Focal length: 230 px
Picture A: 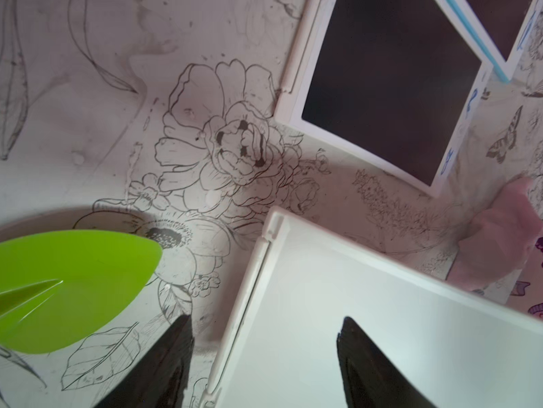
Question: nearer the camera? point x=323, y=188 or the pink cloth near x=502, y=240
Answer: point x=323, y=188

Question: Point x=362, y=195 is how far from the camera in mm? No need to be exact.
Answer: 236 millimeters

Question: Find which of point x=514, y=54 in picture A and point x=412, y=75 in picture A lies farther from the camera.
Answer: point x=514, y=54 in picture A

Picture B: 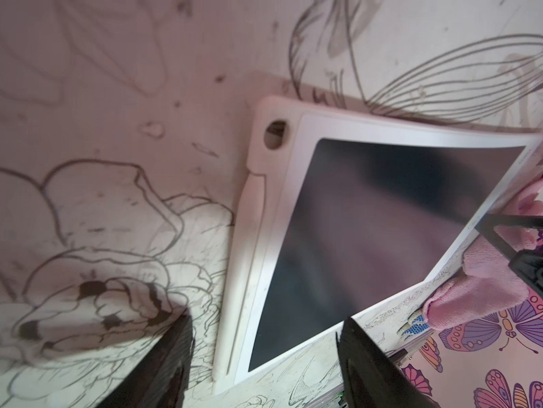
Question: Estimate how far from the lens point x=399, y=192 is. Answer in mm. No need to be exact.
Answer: 118 millimeters

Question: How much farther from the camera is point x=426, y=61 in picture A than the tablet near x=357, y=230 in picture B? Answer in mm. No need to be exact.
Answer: 103 millimeters

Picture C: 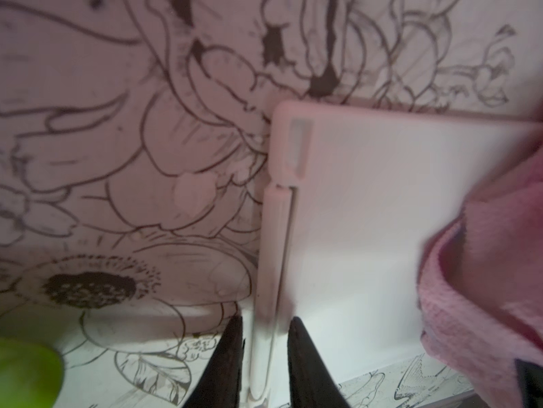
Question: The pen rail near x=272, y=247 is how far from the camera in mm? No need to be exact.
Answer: 75 millimeters

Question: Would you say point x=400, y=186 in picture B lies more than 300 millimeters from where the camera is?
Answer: no

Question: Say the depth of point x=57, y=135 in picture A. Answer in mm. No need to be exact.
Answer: 121 millimeters

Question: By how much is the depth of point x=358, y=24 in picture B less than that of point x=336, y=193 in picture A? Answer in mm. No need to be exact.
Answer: 157 millimeters

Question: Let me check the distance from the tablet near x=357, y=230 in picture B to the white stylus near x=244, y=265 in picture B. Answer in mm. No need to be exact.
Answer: 63 millimeters

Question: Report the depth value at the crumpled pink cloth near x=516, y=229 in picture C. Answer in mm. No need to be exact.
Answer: 85 millimeters

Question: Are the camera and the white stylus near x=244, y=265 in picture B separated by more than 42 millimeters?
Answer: yes

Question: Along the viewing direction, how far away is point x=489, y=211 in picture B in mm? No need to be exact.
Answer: 237 millimeters

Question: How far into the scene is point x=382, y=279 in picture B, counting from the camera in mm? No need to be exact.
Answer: 184 millimeters

